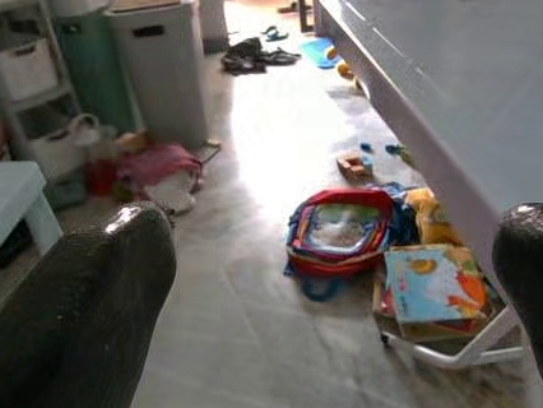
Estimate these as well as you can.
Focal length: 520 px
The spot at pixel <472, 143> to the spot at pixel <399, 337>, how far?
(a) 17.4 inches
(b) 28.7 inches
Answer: (b) 28.7 inches
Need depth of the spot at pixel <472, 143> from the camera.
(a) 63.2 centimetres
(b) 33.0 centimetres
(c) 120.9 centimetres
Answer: (b) 33.0 centimetres
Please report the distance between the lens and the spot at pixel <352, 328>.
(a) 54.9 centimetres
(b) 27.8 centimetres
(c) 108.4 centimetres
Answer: (c) 108.4 centimetres
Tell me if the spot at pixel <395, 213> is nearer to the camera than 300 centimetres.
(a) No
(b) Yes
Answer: (b) Yes
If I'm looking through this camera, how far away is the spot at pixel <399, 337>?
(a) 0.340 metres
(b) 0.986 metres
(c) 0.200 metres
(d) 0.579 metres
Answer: (b) 0.986 metres
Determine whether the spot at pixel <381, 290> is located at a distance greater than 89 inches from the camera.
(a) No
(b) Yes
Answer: (a) No
